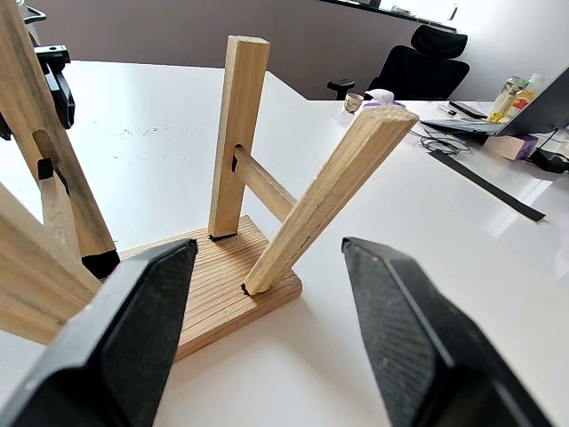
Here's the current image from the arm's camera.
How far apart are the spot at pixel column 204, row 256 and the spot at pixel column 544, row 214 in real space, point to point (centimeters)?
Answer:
67.9 centimeters
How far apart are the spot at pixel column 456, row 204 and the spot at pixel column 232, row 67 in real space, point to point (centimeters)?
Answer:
49.8 centimeters
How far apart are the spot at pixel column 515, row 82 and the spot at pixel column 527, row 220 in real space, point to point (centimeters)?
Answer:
73.8 centimeters
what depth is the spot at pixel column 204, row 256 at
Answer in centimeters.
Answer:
29.2 centimeters
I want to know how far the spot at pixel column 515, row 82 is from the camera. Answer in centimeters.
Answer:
94.4 centimeters
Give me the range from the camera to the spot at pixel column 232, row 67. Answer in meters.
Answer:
0.218 meters
